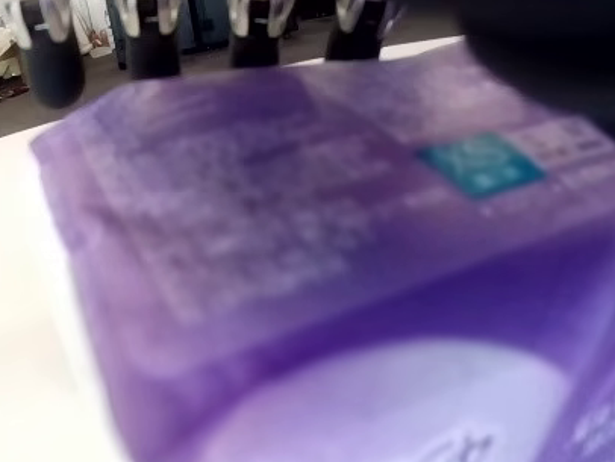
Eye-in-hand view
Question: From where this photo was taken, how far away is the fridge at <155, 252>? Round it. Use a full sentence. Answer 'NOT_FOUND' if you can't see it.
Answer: NOT_FOUND

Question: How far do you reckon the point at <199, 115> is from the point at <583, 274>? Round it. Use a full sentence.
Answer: The point at <199, 115> and the point at <583, 274> sit about 4 cm from each other.

